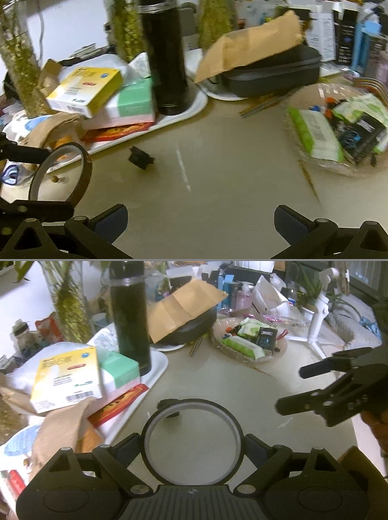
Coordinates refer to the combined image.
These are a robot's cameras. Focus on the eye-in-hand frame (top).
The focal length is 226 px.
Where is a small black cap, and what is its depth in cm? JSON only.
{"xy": [140, 157], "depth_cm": 29.4}
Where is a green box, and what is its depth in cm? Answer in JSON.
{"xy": [136, 100], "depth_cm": 34.9}
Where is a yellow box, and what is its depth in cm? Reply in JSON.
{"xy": [84, 92], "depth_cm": 31.8}
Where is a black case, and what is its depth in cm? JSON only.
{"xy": [274, 72], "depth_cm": 35.2}
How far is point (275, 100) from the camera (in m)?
0.402
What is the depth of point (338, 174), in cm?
27.0
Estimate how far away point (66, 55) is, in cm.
79.4
